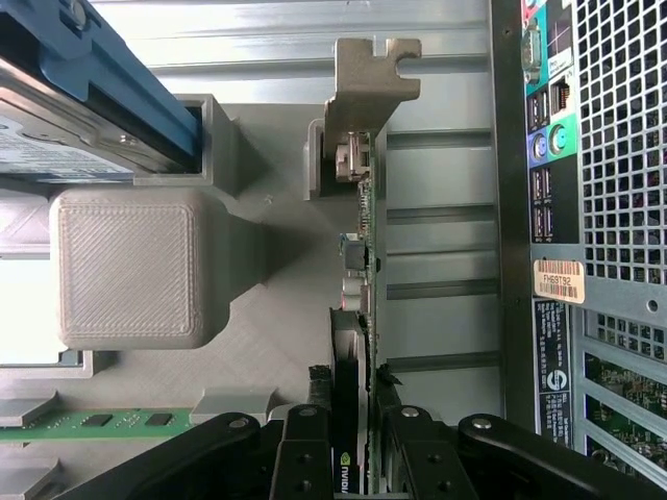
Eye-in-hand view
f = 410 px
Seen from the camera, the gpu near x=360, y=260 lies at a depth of 5.5 inches.
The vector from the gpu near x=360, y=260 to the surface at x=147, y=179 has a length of 3.8 inches.
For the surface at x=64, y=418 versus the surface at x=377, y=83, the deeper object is the surface at x=64, y=418.
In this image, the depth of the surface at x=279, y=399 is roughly 8.4 inches.
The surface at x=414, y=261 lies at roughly 8.6 inches from the camera.
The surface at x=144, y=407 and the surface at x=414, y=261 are 6.3 inches apart.
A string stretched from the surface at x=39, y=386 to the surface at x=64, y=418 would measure 0.9 inches.
